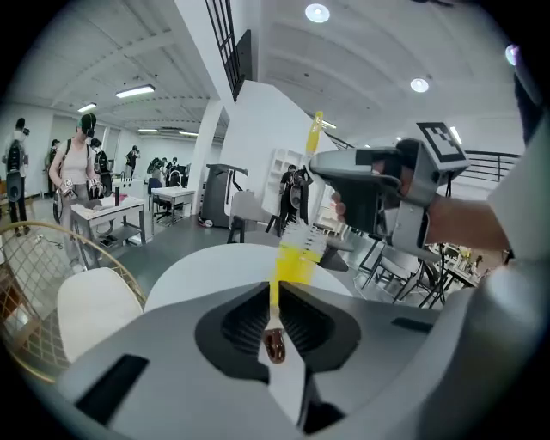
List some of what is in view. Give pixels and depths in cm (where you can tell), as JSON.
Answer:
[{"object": "handle", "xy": [316, 130], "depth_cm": 16.6}, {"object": "hall", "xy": [75, 167]}]

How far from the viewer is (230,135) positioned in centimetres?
288.9

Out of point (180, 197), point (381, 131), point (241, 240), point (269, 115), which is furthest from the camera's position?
point (381, 131)

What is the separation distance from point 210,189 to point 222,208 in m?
0.360

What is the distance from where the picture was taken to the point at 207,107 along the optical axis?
1.871 metres

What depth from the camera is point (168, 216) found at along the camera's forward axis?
232.2 cm

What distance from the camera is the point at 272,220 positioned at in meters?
1.332

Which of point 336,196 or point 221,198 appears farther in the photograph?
point 221,198

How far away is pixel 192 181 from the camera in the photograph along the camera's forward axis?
2.201m

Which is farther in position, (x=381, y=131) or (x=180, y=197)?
(x=381, y=131)

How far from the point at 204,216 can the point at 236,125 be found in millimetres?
2535

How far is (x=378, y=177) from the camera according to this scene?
4.47 inches

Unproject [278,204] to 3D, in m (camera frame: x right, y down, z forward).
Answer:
(0.087, -0.329, 2.999)

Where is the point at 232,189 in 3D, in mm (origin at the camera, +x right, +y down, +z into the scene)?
(-707, -490, 2055)

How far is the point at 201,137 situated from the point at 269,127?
5.734 feet

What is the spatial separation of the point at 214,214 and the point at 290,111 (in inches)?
128.95

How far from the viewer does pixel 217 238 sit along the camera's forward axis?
1784 mm

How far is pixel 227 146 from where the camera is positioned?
2.948 m
